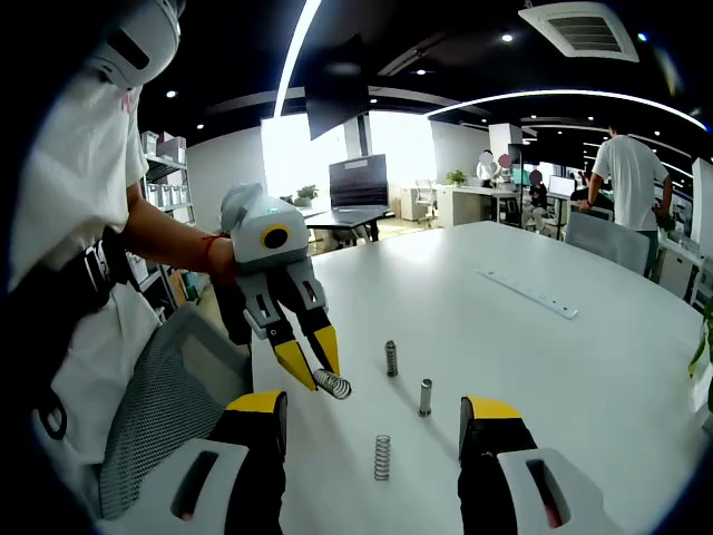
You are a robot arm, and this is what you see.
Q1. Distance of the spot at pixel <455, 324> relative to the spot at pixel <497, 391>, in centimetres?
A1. Approximately 16.2cm

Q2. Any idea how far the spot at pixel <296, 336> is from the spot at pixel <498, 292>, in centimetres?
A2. Approximately 44.3cm

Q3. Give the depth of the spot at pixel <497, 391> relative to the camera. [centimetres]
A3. Approximately 25.6cm

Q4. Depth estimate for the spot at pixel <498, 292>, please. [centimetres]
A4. Approximately 48.2cm

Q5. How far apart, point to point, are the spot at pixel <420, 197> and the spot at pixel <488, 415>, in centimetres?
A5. Approximately 482.3cm

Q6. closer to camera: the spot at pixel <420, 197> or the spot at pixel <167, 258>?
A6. The spot at pixel <167, 258>

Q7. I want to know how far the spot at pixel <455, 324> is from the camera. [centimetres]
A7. Approximately 40.2cm

